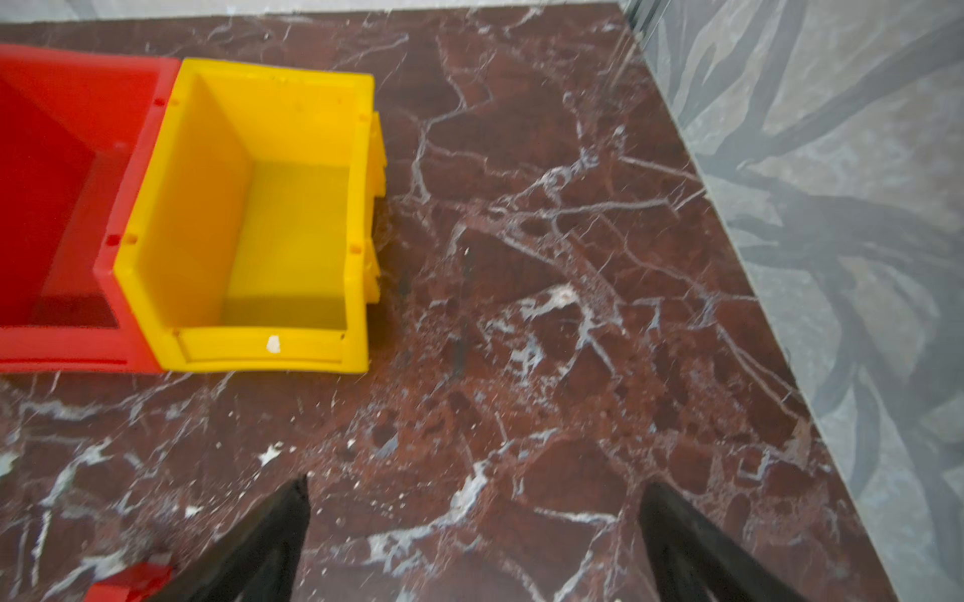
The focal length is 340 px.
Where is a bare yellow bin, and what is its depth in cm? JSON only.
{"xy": [245, 268], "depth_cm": 25.4}
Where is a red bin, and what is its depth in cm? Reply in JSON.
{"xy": [82, 105], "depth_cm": 23.4}
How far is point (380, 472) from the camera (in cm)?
22.6
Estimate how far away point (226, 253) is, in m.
0.246
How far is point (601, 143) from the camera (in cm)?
33.5
